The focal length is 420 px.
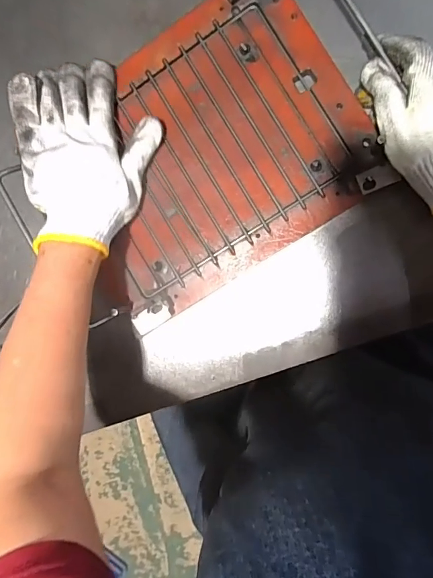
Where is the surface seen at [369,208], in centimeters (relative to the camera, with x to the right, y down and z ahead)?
(14.6, -7.6, 38.8)

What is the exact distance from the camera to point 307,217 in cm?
38.9

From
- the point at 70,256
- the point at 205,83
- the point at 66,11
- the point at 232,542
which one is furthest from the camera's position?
the point at 66,11

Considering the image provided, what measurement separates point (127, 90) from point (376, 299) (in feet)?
1.05

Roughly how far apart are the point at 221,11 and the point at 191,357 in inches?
13.37

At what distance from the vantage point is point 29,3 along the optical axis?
0.45 metres

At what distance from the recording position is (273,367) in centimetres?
42.6

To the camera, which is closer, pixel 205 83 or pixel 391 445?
pixel 391 445

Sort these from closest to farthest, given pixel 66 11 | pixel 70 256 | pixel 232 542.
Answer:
pixel 232 542 < pixel 70 256 < pixel 66 11

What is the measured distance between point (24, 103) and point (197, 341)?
0.927 ft

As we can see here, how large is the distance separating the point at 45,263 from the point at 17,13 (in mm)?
295

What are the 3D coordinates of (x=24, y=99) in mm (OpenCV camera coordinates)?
(-180, -179, 399)

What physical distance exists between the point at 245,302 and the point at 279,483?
0.645 feet

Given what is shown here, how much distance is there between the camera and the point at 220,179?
1.332 ft

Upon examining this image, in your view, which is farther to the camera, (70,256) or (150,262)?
(150,262)

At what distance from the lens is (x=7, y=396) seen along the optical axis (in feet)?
0.96

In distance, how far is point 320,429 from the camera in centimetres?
30.2

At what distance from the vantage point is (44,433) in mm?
291

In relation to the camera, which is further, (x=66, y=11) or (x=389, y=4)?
(x=66, y=11)

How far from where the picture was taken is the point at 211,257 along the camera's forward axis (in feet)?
1.35

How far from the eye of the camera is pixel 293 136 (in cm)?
38.6

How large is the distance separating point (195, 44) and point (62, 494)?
398 millimetres

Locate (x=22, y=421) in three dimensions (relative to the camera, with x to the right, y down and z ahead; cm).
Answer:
(-12.6, 8.6, 28.2)
